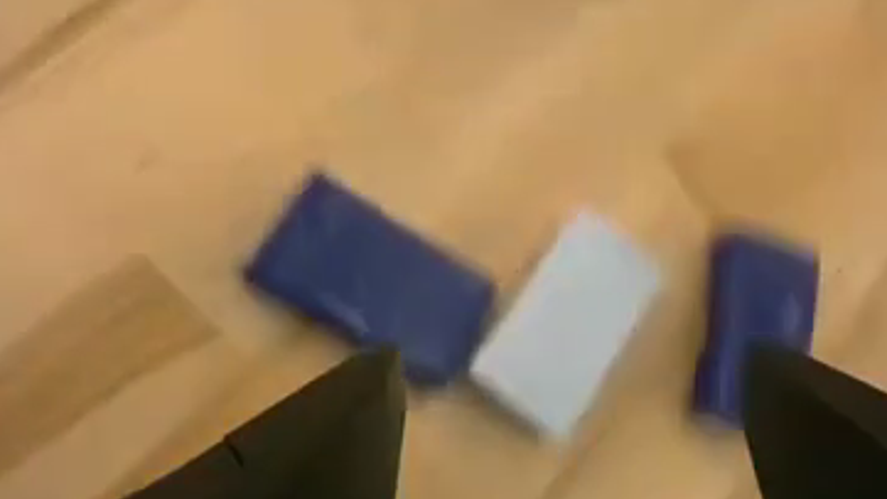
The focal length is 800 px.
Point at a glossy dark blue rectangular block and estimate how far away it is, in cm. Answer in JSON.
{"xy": [342, 264], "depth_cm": 21.7}
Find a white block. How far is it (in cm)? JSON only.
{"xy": [556, 342], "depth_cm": 22.9}
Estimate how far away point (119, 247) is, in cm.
21.3
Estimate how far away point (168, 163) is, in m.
0.222
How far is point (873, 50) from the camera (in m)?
0.323
